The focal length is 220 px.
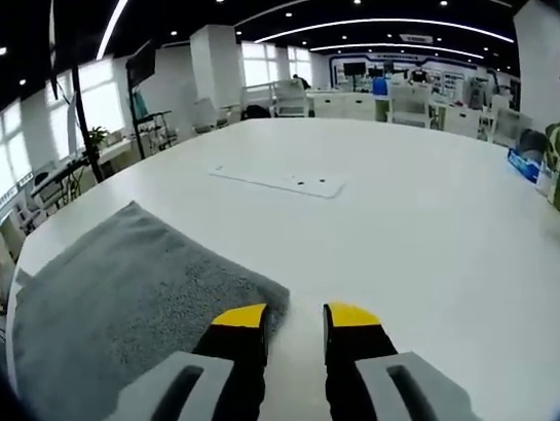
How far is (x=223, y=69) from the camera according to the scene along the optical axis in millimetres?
3620

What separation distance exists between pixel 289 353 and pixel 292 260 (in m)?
0.090

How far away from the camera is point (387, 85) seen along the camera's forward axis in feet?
7.106

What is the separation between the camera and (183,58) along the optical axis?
375.8 cm

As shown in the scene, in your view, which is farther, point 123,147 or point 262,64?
point 262,64

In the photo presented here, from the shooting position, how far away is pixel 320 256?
0.646 feet

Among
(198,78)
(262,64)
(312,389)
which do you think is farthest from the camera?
(262,64)

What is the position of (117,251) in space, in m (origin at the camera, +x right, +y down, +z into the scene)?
(-0.227, 0.058, 0.236)

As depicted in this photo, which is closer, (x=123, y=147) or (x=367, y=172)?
(x=367, y=172)

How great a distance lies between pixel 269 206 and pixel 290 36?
6393mm

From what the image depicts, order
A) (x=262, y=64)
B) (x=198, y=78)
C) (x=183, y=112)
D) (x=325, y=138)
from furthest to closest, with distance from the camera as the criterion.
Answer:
(x=262, y=64)
(x=183, y=112)
(x=198, y=78)
(x=325, y=138)

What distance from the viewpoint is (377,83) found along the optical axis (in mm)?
2461

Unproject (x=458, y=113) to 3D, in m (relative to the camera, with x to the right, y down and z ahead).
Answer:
(1.886, -1.030, 1.535)

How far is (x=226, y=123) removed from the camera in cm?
340.0

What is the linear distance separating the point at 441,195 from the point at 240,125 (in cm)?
92.5

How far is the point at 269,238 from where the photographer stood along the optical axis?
231 mm

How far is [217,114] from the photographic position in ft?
10.778

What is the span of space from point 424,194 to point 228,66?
4.722m

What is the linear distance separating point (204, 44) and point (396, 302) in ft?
15.882

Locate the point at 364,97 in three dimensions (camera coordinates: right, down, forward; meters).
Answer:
(0.989, -1.346, 2.182)

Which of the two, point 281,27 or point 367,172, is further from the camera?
point 281,27

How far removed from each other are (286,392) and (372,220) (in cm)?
19.5

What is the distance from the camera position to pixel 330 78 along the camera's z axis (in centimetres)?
578.3
